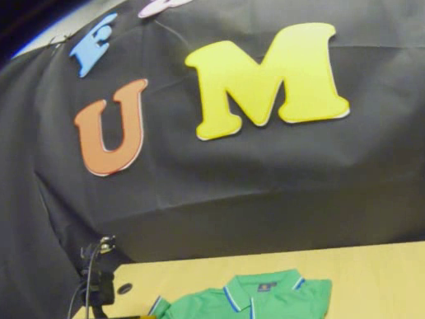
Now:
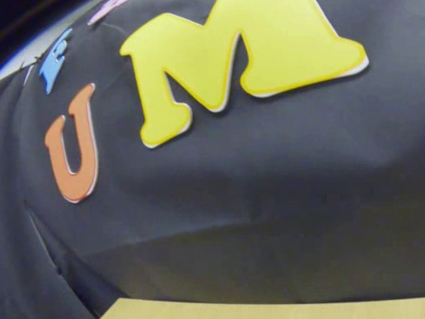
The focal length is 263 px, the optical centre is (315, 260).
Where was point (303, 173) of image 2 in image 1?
[305, 167]
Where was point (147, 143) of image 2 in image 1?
[201, 137]
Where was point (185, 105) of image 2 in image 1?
[238, 117]
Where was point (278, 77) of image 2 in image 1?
[302, 114]
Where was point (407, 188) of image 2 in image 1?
[359, 179]
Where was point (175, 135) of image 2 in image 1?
[225, 135]
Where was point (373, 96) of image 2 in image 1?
[347, 128]
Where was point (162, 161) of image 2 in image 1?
[207, 149]
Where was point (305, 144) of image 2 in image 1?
[309, 152]
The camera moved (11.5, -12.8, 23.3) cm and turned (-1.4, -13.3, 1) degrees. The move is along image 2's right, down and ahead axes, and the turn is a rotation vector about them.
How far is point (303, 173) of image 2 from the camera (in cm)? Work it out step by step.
In image 1: (305, 167)
Lens distortion: too large to triangulate
Estimated depth ≈ 29.6 cm
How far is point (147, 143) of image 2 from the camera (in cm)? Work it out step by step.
In image 1: (201, 137)
Lens distortion: too large to triangulate
Estimated depth ≈ 31.8 cm
